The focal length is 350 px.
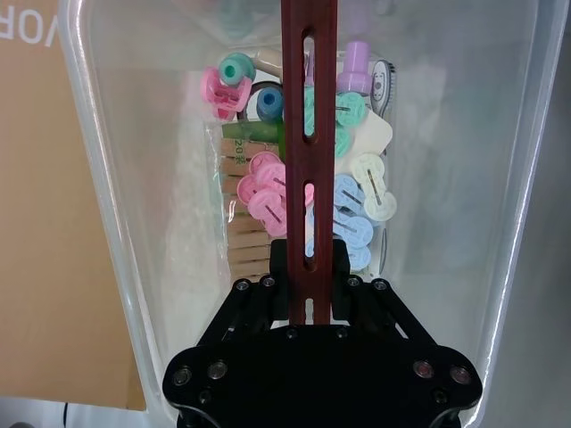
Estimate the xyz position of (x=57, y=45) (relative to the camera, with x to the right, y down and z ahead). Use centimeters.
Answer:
(-27.4, -20.4, 42.0)

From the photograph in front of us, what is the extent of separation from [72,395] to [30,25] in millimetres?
493

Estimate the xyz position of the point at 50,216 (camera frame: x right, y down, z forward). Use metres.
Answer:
(-0.304, 0.002, 0.453)

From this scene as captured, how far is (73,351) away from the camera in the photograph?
0.49 meters

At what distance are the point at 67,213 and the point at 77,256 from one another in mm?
59

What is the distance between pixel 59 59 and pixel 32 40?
1.36 inches

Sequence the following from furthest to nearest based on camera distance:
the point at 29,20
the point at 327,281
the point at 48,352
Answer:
the point at 48,352 > the point at 29,20 > the point at 327,281

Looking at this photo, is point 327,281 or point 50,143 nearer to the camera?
point 327,281

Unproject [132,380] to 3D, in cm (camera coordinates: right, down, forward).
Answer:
(-21.8, 23.9, 50.1)

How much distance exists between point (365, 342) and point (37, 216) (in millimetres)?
485

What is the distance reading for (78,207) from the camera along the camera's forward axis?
453mm

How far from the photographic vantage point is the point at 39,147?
437 mm

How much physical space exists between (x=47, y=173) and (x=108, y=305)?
7.53 inches

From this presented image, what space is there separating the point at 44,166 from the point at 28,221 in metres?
0.08

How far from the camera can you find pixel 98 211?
0.46m

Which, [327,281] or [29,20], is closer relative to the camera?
[327,281]

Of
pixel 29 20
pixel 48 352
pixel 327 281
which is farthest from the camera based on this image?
pixel 48 352

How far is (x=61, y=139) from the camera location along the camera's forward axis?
0.44 m

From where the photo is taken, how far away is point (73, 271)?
1.535 ft

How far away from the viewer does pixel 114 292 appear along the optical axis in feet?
1.57

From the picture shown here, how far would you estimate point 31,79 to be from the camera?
0.42m

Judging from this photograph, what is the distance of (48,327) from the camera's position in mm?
480
